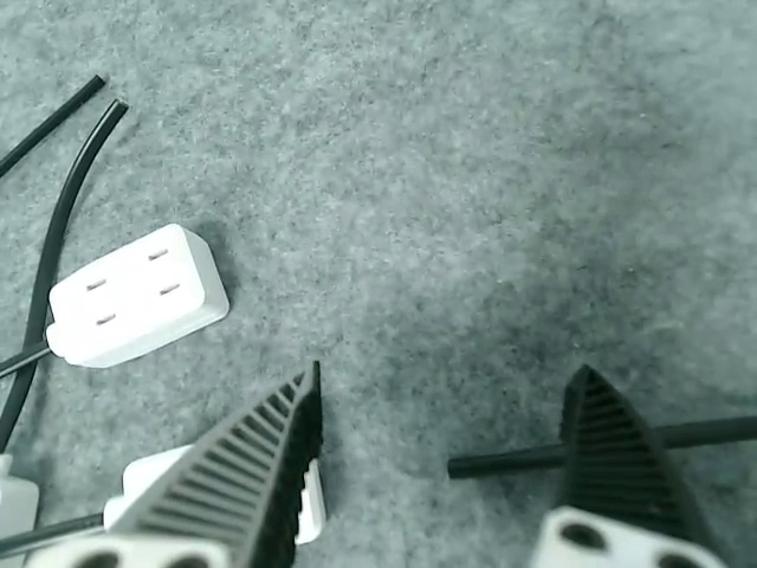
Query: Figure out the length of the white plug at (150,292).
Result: 5.7 centimetres
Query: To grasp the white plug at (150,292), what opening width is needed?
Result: 3.3 centimetres
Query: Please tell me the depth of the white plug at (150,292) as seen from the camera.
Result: 16.0 centimetres
